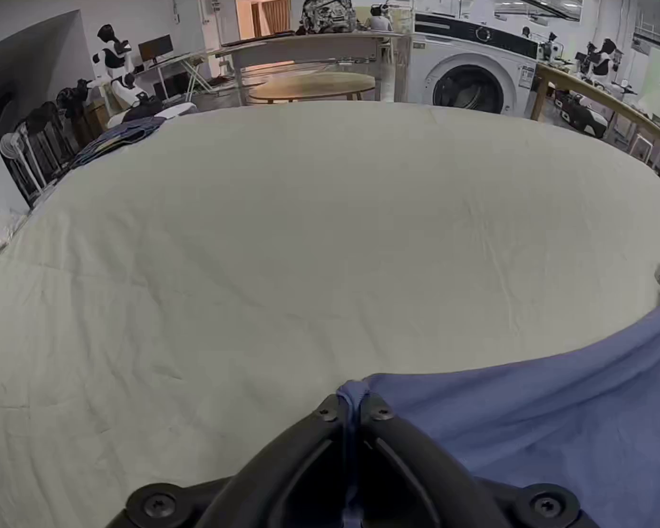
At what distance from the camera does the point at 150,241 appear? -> About 0.280 m from the camera.
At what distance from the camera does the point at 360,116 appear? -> About 0.523 m from the camera.
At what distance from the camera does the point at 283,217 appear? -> About 0.292 m from the camera.
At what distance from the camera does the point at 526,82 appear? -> About 0.818 m from the camera.
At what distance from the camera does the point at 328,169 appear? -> About 0.359 m from the camera.
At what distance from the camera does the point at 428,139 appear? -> About 0.429 m from the camera.
